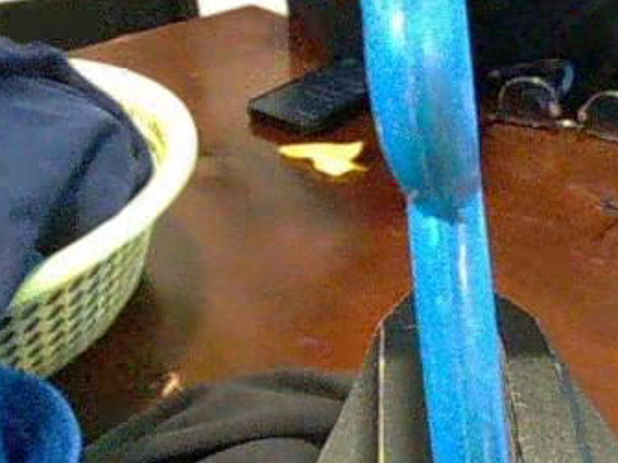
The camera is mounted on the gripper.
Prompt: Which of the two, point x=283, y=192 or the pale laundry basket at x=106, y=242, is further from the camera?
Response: Point x=283, y=192

